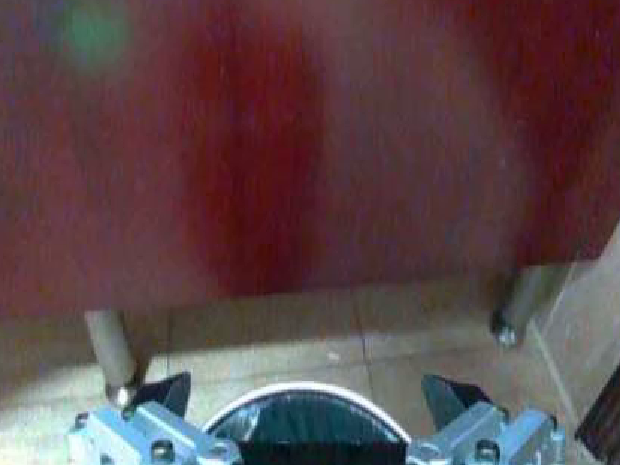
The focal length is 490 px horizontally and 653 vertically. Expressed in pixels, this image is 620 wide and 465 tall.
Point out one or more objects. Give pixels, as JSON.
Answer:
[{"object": "trash bin", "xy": [250, 401]}]

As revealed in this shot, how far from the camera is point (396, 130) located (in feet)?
1.580

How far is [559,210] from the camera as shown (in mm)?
584

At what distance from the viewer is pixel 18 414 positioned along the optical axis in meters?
0.682

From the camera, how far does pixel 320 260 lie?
1.856ft

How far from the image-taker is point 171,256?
52.3cm

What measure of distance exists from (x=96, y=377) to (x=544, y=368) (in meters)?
0.686

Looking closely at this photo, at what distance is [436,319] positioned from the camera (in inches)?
31.84

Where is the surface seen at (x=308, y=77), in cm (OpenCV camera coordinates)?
(-0.2, -10.4, 43.4)

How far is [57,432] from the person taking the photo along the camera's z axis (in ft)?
2.201

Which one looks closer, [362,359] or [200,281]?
[200,281]

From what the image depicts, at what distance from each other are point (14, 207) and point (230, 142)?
216 mm

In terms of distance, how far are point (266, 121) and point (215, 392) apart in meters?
0.382

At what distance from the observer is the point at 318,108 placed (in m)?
0.454

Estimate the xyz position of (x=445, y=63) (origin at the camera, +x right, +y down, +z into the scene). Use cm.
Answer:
(12.3, -11.6, 45.0)

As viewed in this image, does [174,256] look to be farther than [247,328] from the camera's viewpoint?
No

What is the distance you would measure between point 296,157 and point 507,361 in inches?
18.84
